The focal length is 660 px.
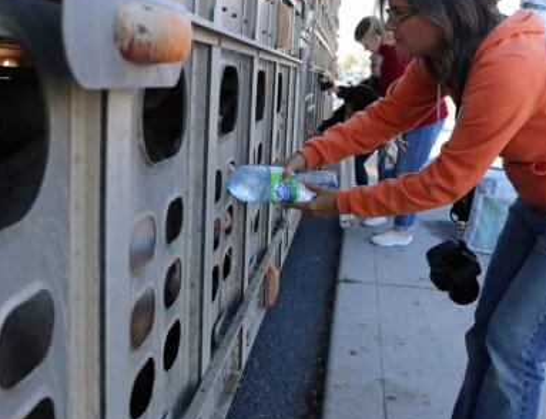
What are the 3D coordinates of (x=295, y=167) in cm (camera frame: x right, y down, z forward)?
(9, -17, 263)

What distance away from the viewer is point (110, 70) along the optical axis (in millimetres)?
1060

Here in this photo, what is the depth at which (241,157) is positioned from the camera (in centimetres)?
274

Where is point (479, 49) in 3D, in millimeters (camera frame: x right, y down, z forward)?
(597, -465, 1909)

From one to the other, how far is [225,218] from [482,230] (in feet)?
11.1

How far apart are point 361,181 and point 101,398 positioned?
5318mm

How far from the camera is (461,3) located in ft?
6.32

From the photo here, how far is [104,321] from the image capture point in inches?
50.5

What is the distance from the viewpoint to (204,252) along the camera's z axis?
2.12 meters

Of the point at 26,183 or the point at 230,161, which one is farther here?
the point at 230,161

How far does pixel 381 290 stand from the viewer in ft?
15.0

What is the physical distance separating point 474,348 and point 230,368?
0.94 m

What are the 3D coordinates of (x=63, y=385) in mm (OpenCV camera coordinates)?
(-383, 321, 1205)

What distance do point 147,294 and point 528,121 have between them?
122 cm

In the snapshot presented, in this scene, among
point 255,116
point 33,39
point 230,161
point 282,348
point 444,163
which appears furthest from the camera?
point 282,348

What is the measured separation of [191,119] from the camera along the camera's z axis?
187 cm

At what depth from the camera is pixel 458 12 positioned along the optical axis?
1.94 m

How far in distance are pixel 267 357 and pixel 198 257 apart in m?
1.78

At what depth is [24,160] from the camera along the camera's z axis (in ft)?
4.20

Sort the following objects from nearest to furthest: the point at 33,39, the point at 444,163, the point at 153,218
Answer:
the point at 33,39, the point at 153,218, the point at 444,163

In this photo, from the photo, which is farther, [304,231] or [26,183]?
[304,231]

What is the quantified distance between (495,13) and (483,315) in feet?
3.58
